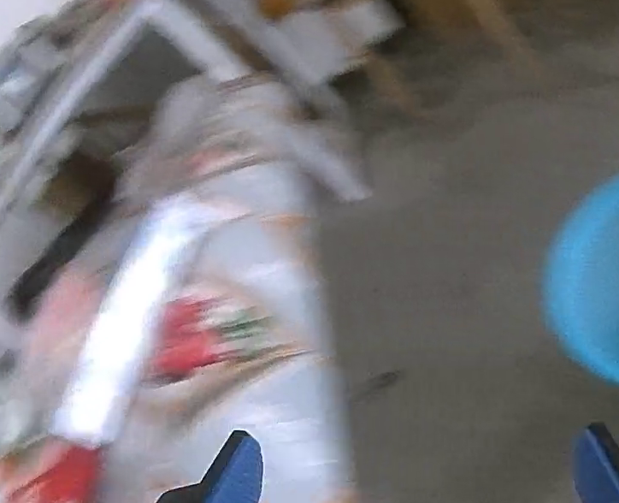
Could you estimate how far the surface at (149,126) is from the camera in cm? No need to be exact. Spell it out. two hundred eight centimetres
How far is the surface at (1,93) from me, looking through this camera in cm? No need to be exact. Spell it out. one hundred ten centimetres
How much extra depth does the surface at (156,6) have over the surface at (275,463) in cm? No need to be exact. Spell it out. seventy-two centimetres
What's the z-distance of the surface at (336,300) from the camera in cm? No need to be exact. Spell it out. one hundred nine centimetres
